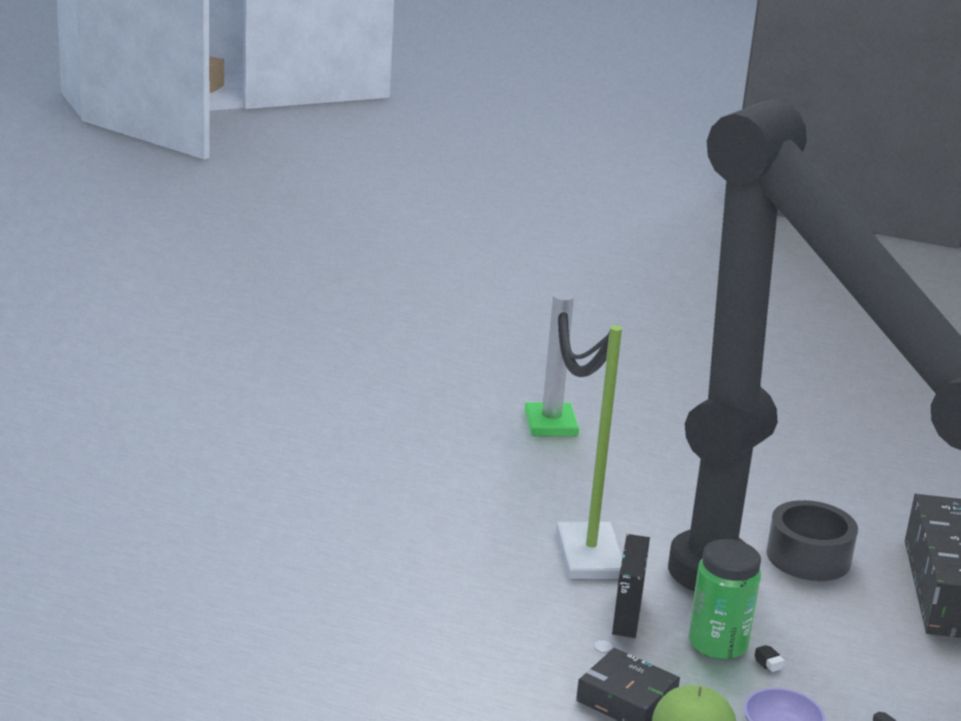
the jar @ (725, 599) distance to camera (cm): 173
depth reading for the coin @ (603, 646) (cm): 177
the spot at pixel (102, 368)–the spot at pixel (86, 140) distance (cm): 93
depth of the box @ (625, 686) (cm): 167
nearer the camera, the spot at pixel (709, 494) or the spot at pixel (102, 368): spot at pixel (709, 494)
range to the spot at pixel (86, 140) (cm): 308
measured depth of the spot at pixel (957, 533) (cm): 190
